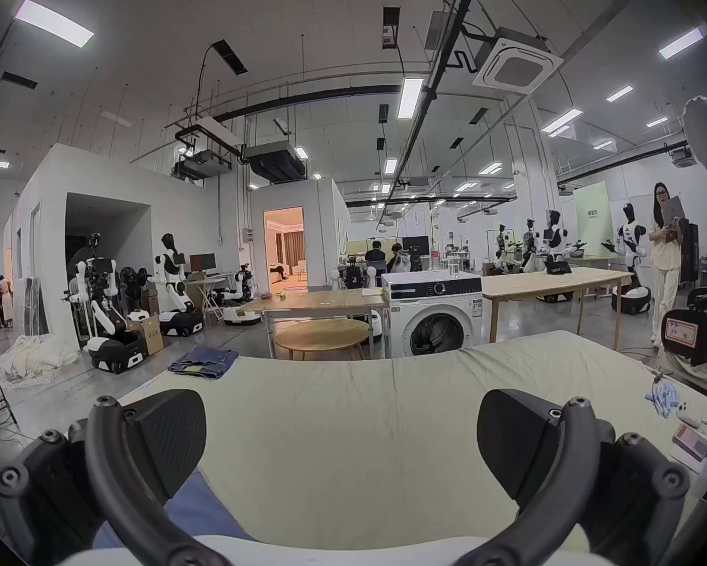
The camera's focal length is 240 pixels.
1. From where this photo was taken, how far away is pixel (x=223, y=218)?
That's 5470 millimeters.
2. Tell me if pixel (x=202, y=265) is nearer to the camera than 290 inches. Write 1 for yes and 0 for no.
1
